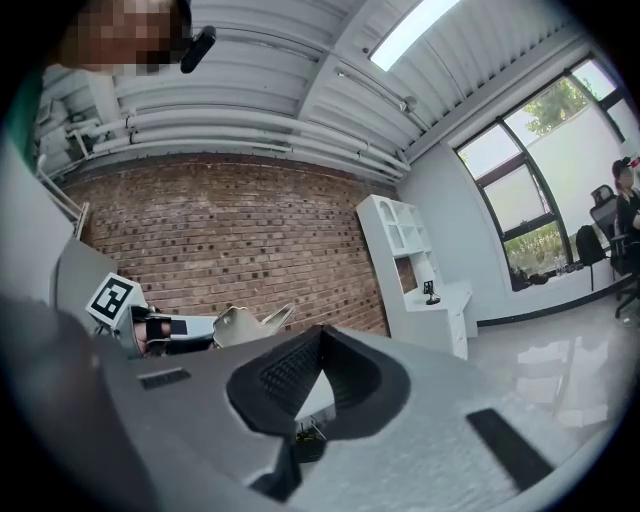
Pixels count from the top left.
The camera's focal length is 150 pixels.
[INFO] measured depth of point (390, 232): 1.39 meters
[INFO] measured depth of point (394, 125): 1.62 meters
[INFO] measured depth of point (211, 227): 0.95 meters
